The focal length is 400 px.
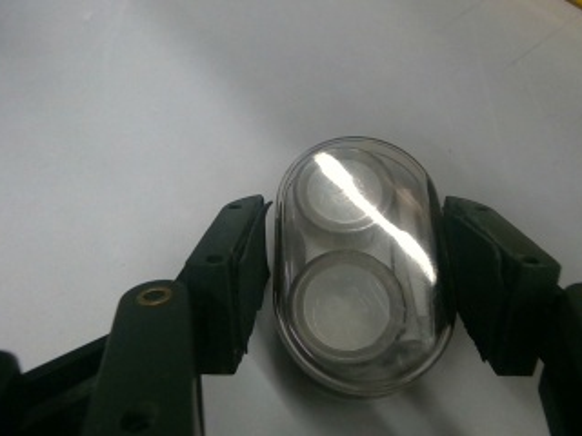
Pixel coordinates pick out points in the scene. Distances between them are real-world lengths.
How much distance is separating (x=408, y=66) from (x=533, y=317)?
0.338ft

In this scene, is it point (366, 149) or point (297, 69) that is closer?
point (366, 149)

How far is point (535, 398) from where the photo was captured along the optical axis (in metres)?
0.089

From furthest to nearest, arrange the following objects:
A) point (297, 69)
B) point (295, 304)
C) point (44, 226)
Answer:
1. point (297, 69)
2. point (44, 226)
3. point (295, 304)

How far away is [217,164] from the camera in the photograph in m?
0.125

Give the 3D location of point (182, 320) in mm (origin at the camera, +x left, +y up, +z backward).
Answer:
(17, -16, -62)

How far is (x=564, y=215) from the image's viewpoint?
0.110 m

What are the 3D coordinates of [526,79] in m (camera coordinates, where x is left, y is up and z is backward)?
(-0.084, 0.050, -0.135)

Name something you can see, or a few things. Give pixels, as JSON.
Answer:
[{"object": "small clear oval case", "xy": [355, 264]}]

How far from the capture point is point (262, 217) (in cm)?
9.3

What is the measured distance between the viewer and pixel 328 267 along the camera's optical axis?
0.265ft

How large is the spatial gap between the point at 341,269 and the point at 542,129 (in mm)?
94

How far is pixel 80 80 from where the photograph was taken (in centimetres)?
14.4

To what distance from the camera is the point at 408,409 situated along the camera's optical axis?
9.1 cm

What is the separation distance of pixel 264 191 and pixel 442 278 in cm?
6.0

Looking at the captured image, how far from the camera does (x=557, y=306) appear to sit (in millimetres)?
64

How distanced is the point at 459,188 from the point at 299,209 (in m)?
0.058
